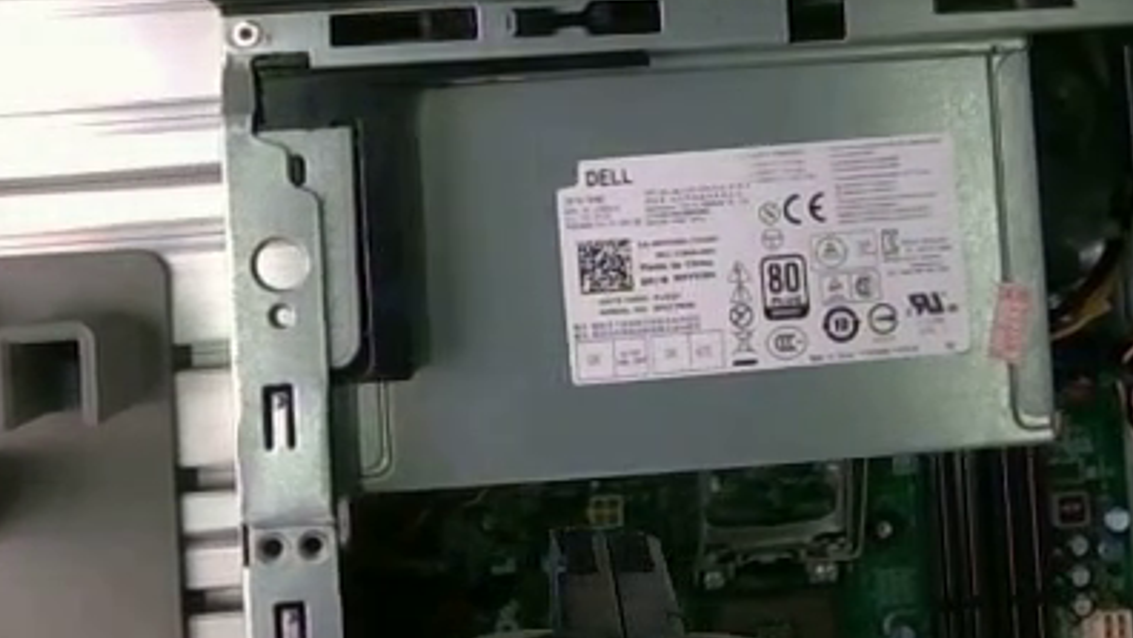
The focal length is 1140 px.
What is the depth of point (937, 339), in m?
0.217
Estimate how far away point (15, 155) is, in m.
0.372
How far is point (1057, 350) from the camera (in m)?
0.347
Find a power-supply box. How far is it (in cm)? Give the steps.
Pixel: (753, 267)
Edges: (421, 282), (1037, 236)
Apparent size = sqrt((1037 - 421)^2 + (282 - 236)^2) = 618 px
Physical size ≈ 11.9 cm
Distance from the camera = focal length * physical size / apparent size = 1140 * 11.9 / 618 = 22.0 cm
